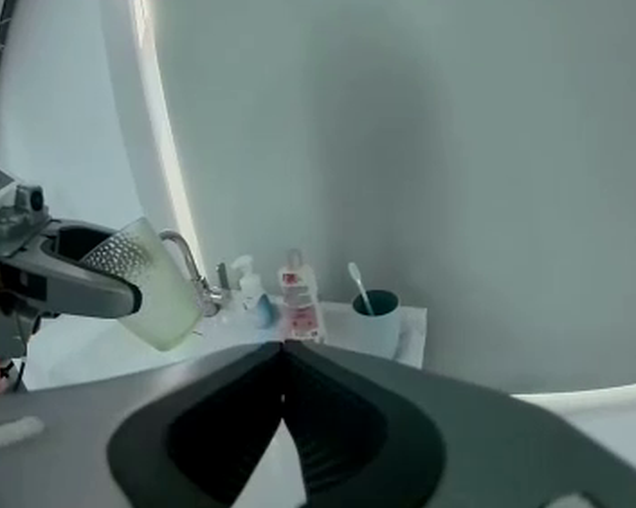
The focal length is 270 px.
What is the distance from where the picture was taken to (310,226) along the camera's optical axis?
2.284 ft

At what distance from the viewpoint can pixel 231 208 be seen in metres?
0.78

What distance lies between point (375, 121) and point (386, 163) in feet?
0.30

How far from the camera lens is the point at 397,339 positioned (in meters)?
0.48

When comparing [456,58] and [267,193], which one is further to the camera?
[267,193]

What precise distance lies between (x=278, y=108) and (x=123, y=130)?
48.4cm

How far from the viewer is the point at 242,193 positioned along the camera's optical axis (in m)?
0.74

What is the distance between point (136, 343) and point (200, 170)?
53.5 cm

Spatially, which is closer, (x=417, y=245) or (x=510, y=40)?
(x=510, y=40)

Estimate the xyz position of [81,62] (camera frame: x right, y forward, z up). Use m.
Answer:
(-0.800, 0.575, 0.629)

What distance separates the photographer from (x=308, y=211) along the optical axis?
67.9 centimetres

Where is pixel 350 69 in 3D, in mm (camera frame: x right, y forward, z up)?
(76, 484, 377)

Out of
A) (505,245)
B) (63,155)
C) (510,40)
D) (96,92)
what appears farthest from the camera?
(63,155)

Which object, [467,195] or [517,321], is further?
[517,321]

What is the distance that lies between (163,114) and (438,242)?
89.1 cm

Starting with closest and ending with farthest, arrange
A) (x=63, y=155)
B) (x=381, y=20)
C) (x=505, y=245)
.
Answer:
(x=381, y=20) < (x=505, y=245) < (x=63, y=155)

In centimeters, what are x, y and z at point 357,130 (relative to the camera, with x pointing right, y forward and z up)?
(8.9, 54.1, 26.0)

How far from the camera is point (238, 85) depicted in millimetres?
594

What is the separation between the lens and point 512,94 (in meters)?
0.40

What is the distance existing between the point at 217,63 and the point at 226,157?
0.27 meters

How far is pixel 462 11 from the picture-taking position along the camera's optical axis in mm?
355

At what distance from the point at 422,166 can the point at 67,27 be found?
1.31m

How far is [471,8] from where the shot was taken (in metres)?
0.35
